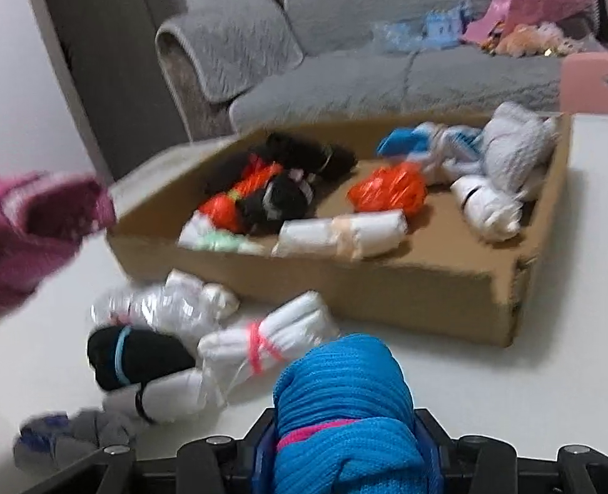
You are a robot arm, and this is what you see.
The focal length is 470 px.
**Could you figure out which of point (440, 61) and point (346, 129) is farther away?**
point (440, 61)

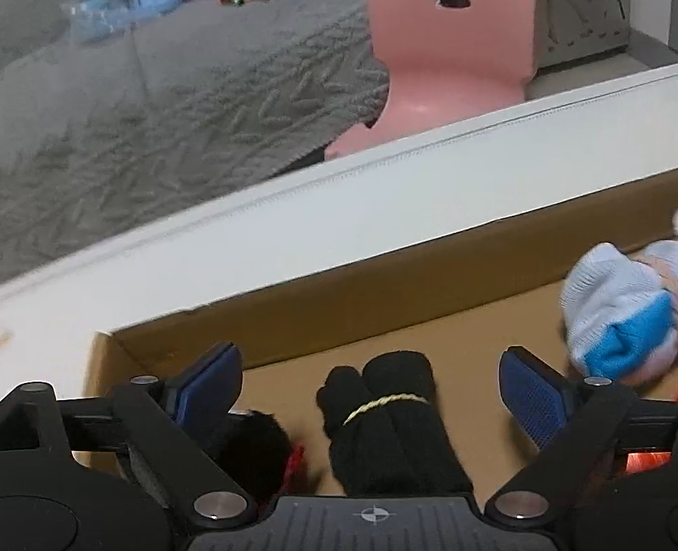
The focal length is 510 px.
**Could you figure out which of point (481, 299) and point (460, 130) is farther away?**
point (460, 130)

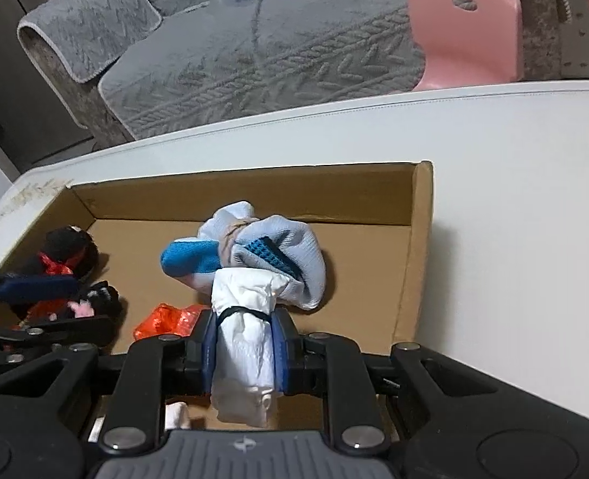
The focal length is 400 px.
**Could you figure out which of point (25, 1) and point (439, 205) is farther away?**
point (25, 1)

